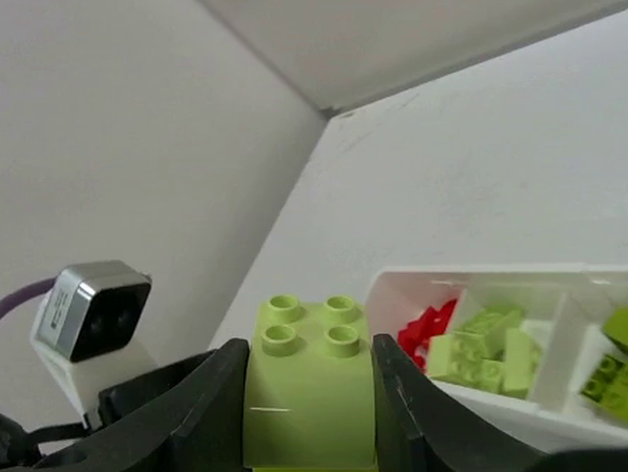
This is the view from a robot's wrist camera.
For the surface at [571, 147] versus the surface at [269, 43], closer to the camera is the surface at [571, 147].
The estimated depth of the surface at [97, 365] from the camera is 26.6 centimetres.
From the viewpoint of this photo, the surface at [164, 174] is 88.7 centimetres away.
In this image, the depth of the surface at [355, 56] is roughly 85.1 centimetres.
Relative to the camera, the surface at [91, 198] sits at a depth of 82.6 centimetres.
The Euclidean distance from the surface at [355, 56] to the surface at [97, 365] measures 69.0 centimetres.
